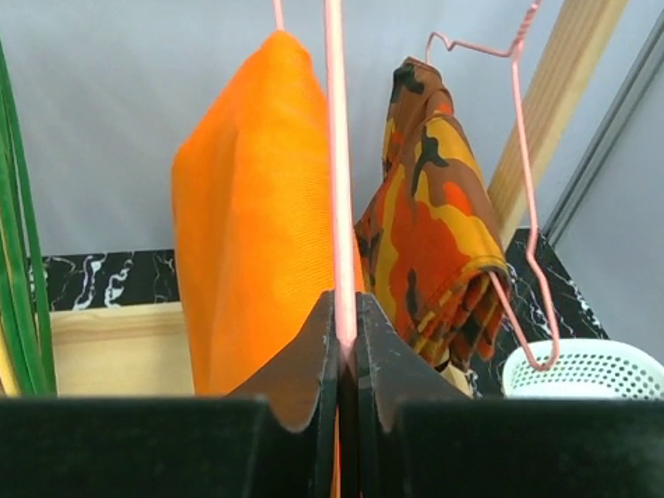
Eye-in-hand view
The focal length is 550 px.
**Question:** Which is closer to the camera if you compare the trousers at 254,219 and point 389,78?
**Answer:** the trousers at 254,219

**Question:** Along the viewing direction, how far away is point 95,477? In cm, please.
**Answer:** 3.2 cm

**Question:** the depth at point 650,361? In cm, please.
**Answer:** 69.1 cm

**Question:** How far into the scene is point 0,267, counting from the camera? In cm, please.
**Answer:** 27.6 cm

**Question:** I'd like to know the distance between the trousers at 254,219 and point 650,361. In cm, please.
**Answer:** 67.5 cm

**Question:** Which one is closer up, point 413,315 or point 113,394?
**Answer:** point 413,315

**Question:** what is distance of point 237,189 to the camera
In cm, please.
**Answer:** 22.3 cm

